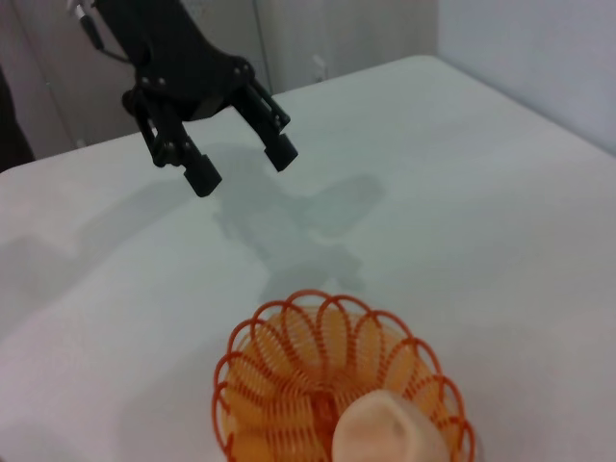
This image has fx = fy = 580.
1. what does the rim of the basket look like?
it's made of a row of overlapping open loops.
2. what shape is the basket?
it's roughly round.
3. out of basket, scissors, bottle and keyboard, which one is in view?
basket
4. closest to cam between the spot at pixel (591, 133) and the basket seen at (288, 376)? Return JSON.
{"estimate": "basket seen at (288, 376)"}
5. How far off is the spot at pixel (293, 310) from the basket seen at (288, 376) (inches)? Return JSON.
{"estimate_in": 1.6}
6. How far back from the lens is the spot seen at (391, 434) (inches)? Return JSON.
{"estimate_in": 11.5}
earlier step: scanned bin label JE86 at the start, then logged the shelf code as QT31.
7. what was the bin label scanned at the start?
the bin label was JE86.
